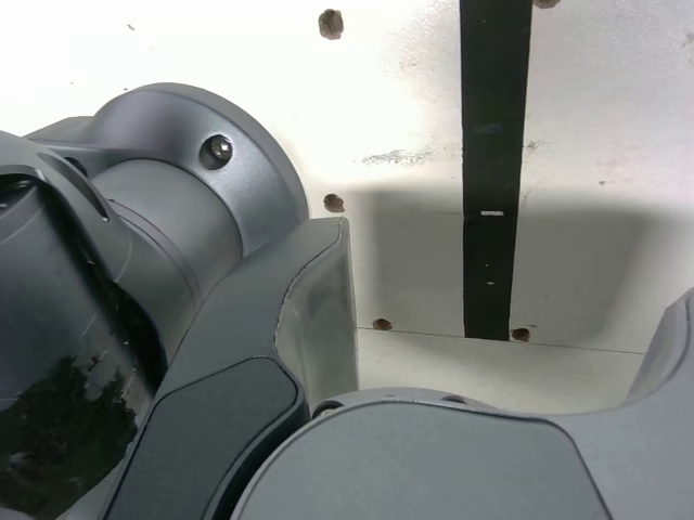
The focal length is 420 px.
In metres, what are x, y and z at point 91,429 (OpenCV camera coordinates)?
(-0.065, 0.043, 0.108)

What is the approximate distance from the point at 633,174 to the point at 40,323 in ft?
0.576

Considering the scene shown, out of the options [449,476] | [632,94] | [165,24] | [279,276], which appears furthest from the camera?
[165,24]

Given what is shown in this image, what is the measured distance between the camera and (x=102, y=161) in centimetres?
15.8

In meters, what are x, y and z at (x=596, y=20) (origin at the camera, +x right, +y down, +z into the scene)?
(0.071, -0.067, 0.117)

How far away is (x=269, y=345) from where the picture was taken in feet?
0.253

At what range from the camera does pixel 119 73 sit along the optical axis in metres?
0.167

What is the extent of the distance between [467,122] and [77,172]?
121 mm

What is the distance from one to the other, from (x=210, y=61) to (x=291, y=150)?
43mm

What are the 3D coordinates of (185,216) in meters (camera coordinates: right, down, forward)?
(-0.055, -0.015, 0.147)

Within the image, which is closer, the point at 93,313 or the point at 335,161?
the point at 93,313

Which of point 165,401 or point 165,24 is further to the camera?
point 165,24

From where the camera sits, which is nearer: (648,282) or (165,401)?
(165,401)

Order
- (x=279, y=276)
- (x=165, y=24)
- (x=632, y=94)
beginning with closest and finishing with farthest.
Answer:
(x=279, y=276) → (x=632, y=94) → (x=165, y=24)

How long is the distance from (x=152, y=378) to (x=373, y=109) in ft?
0.380

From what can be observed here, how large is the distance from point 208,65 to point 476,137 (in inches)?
3.95

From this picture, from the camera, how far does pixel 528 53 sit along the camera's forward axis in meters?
0.126

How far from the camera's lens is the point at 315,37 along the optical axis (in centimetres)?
13.9

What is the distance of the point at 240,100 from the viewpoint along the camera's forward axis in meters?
0.160

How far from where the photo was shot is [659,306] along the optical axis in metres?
0.164

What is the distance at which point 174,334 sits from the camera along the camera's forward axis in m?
0.136

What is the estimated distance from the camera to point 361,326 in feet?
0.712

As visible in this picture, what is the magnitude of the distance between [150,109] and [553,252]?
16.2 cm
